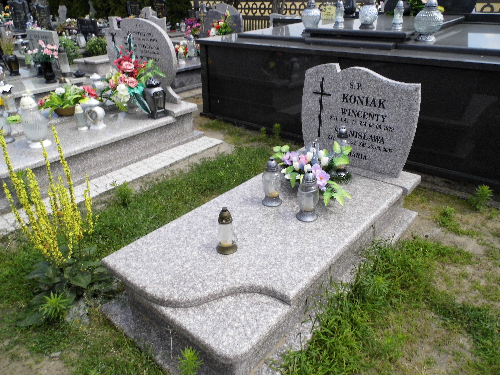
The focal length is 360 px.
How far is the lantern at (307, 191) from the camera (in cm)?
209.4
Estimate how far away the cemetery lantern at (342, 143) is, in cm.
243.3
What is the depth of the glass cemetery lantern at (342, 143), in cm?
243.3
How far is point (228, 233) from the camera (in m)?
1.782
